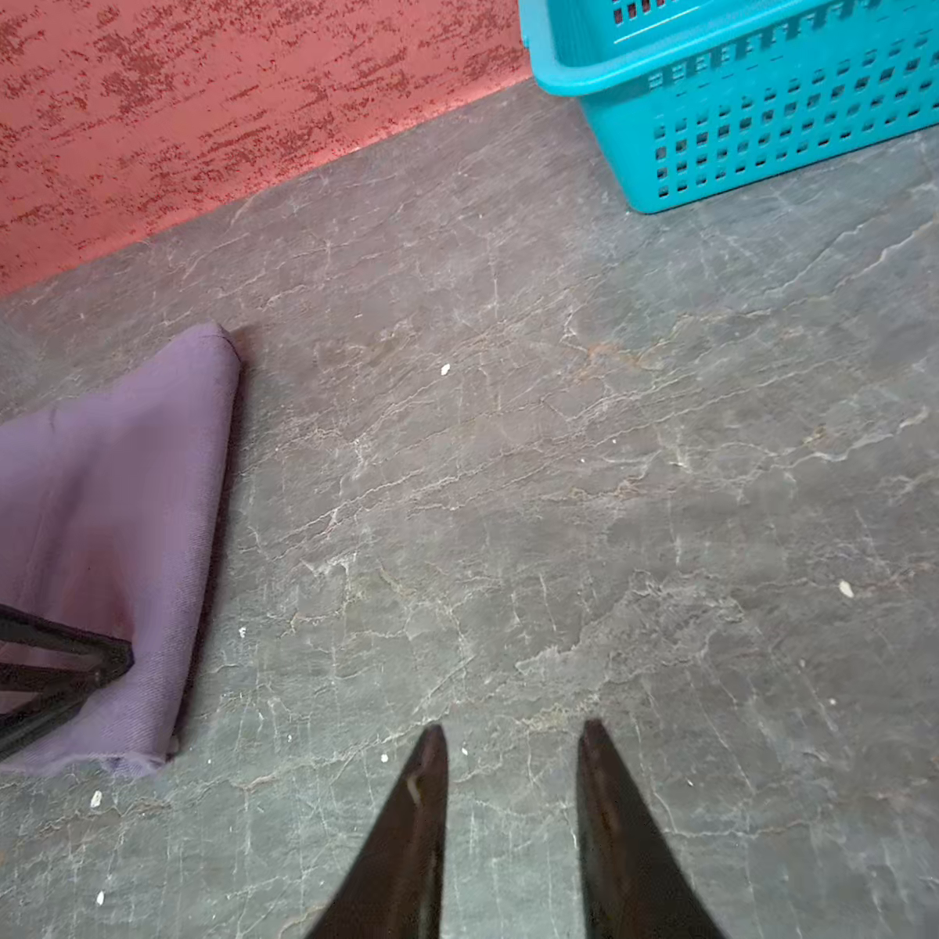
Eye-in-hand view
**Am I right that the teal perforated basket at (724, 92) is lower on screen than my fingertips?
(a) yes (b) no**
(b) no

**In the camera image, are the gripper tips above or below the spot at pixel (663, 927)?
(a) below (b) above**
(b) above

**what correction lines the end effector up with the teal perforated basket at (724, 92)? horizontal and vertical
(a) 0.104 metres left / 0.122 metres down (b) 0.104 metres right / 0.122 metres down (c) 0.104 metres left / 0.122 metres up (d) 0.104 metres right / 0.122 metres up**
(d) 0.104 metres right / 0.122 metres up

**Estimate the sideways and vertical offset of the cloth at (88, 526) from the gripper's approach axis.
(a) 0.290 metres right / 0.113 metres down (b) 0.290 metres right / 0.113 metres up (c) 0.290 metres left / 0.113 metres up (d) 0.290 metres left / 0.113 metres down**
(d) 0.290 metres left / 0.113 metres down

